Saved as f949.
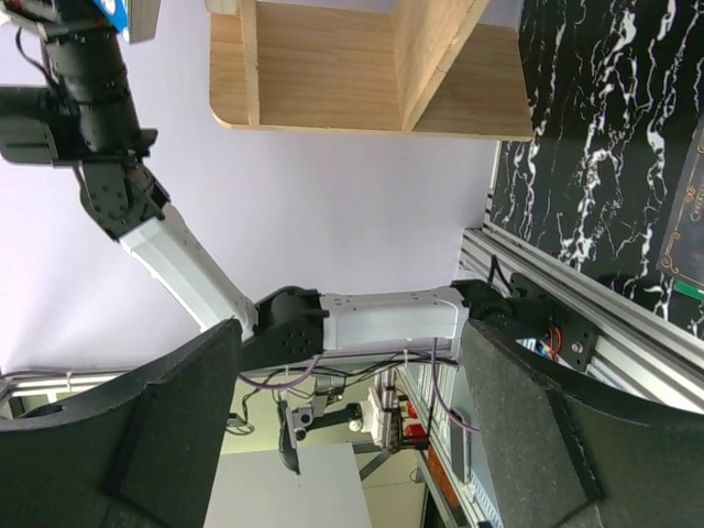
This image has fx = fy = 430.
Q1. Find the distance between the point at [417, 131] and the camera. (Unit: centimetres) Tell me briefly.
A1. 62.1 cm.

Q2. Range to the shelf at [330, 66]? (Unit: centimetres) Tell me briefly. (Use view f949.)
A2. Its depth is about 61.4 cm.

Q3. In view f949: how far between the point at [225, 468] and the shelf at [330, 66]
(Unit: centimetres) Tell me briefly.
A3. They're about 264.8 cm apart.

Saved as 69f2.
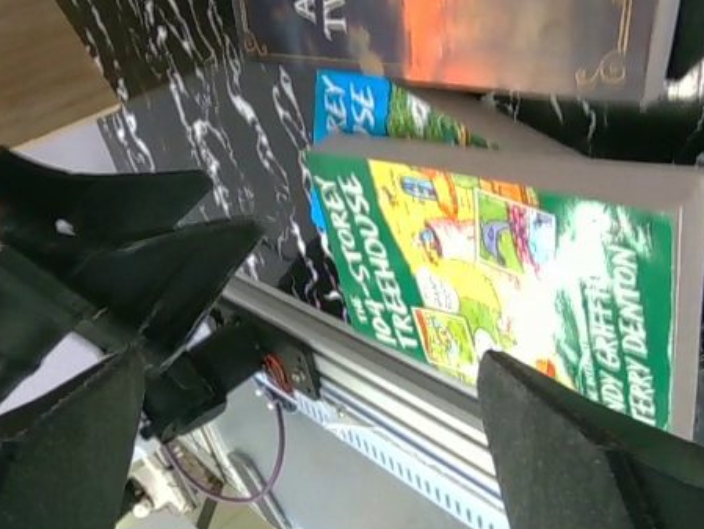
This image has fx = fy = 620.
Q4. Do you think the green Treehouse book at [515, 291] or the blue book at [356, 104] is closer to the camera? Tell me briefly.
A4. Looks like the green Treehouse book.

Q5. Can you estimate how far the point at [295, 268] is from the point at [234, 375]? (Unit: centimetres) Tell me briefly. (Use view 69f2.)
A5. 16.4 cm or so.

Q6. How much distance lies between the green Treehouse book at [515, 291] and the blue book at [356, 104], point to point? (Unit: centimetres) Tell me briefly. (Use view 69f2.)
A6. About 12.9 cm apart.

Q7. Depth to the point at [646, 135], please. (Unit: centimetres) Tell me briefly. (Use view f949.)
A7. It's about 46.4 cm away.

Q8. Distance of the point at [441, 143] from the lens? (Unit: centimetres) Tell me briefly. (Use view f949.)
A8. It's about 82.4 cm away.

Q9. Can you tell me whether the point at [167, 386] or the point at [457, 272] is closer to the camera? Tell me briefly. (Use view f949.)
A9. I'd say the point at [167, 386].

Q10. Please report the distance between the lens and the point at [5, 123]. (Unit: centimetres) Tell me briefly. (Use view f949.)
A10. The camera is 38.2 cm from the point at [5, 123].

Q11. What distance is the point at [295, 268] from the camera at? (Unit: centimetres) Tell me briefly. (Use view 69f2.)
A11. It's roughly 51.6 cm from the lens.

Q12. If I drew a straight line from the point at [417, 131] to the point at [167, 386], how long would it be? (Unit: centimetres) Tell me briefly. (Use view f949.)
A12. Estimated: 59.1 cm.

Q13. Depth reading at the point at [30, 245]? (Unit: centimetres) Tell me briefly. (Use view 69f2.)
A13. I'd say 24.4 cm.

